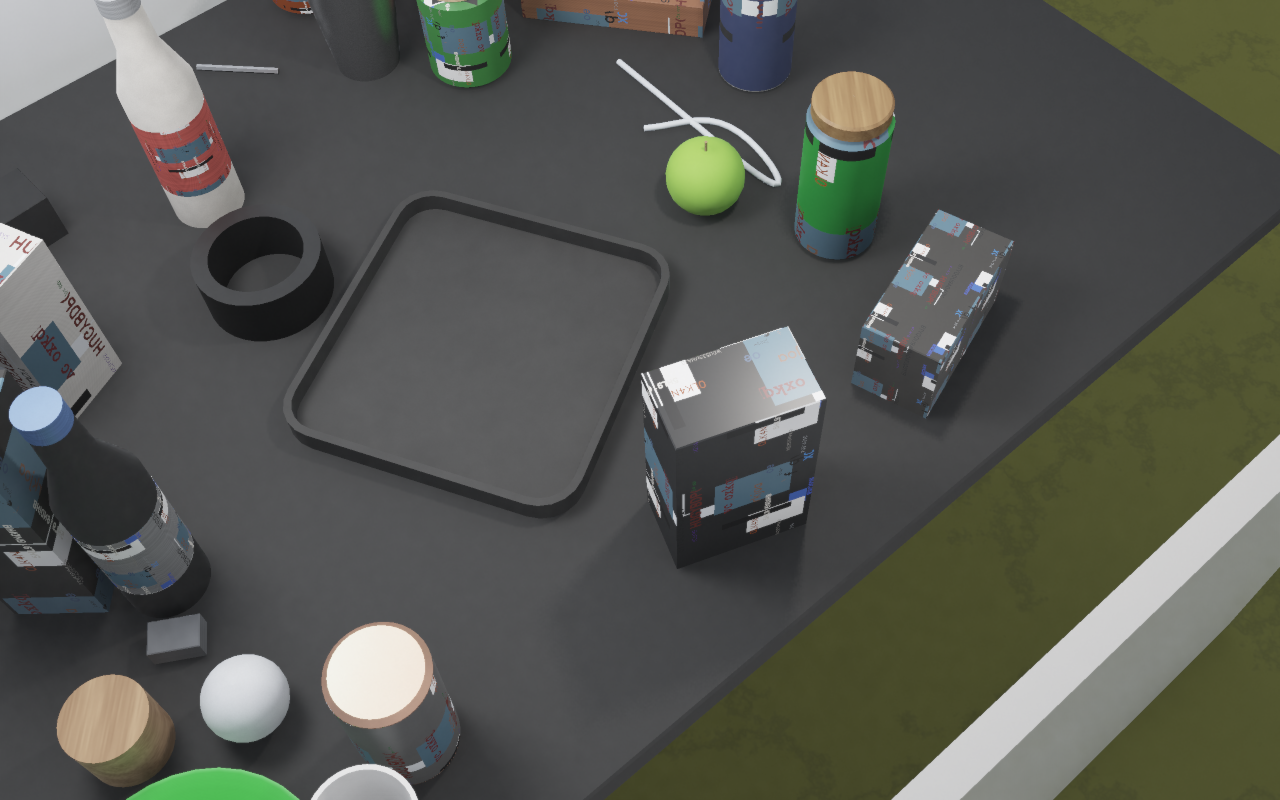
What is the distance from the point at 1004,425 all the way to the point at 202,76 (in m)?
0.783

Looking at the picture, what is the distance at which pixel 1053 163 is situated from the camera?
3.727ft

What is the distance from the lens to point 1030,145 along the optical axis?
3.766 feet

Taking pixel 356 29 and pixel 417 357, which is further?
pixel 356 29

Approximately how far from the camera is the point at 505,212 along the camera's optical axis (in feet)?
3.604

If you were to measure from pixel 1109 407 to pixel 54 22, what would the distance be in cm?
134.5

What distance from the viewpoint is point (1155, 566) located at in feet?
2.148

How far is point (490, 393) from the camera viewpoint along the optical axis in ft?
3.355

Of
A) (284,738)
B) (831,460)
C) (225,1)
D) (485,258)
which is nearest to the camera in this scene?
(284,738)

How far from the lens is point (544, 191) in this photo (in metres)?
1.136

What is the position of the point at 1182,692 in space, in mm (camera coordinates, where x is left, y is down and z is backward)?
(-642, 346, -1564)

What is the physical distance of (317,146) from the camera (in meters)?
1.171

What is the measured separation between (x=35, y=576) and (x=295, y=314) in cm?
27.9

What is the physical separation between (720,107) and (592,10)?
0.160m

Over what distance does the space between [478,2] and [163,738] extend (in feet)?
2.103

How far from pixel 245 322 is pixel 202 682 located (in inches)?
11.28

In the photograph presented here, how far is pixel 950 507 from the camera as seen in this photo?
1.704 metres

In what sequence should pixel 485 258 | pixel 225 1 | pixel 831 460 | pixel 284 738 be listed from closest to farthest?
pixel 284 738 < pixel 831 460 < pixel 485 258 < pixel 225 1

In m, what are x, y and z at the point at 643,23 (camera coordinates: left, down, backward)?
(-0.003, -0.350, -1.229)

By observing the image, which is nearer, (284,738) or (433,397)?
(284,738)

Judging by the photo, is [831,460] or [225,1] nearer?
[831,460]

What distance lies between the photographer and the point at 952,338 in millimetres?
950

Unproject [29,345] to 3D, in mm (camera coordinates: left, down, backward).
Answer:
(437, -39, -946)
